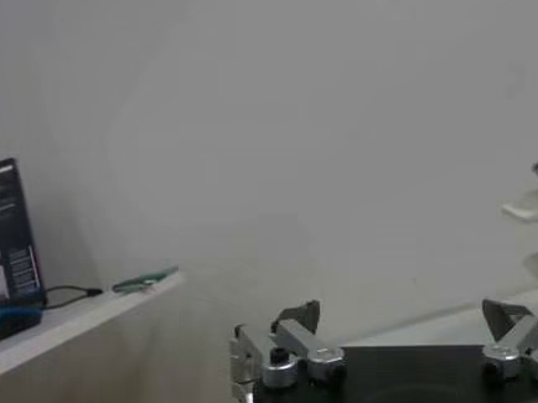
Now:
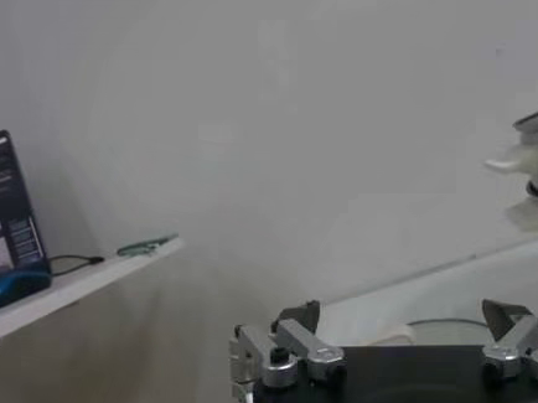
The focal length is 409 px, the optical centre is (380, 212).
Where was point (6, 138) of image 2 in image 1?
[13, 165]
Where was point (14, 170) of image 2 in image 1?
[18, 198]
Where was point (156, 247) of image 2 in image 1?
[153, 283]
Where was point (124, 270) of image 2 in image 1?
[118, 309]
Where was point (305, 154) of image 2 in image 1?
[313, 189]
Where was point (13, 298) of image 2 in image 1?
out of view
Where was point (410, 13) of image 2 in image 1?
[424, 50]
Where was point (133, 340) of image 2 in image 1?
[127, 376]
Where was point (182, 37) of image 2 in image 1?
[195, 70]
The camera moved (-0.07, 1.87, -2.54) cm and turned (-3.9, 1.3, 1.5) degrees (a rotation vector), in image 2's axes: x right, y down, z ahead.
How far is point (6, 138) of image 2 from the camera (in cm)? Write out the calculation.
Match in image 1: (13, 165)
Lens distortion: too large to triangulate
Depth ≈ 67.0 cm
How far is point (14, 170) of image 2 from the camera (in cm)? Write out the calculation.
Match in image 1: (18, 198)
Lens distortion: too large to triangulate
Depth ≈ 67.2 cm
